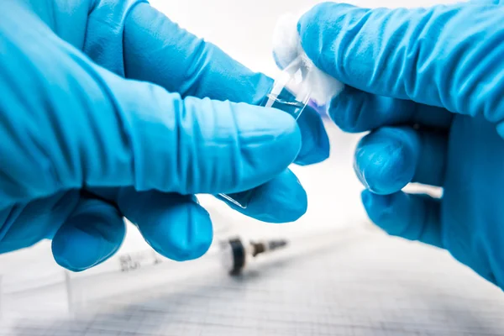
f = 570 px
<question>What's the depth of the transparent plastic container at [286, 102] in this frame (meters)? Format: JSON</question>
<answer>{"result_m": 0.172}</answer>
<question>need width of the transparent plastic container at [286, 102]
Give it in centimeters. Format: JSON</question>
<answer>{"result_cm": 1.2}</answer>
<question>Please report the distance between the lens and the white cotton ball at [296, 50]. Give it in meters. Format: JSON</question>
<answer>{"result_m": 0.175}</answer>
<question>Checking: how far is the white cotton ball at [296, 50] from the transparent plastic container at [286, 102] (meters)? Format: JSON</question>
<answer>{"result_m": 0.017}</answer>
